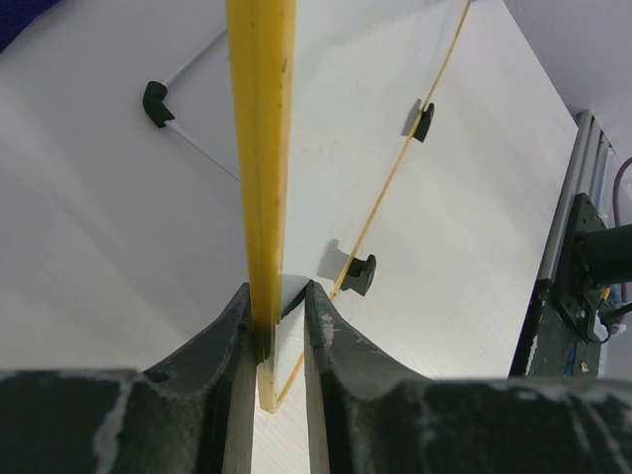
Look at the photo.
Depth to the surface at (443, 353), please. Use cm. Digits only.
33.3
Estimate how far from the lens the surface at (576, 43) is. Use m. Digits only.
0.648
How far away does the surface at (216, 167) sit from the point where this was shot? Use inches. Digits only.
9.7
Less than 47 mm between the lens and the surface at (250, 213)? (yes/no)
No
